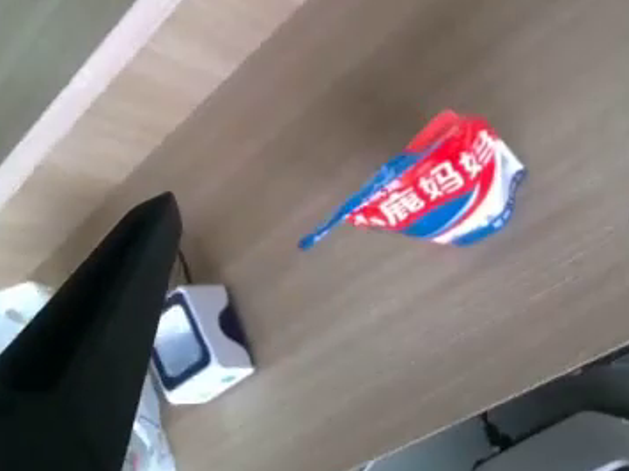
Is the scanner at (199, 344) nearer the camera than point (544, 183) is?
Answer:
no
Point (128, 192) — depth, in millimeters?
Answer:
Its depth is about 841 millimeters.
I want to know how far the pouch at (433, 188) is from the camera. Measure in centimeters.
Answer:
Roughly 43.6 centimeters.
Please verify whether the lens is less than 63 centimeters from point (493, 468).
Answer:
no
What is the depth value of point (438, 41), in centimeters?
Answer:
56.6 centimeters, roughly.
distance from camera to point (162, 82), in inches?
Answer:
About 27.9 inches from the camera.
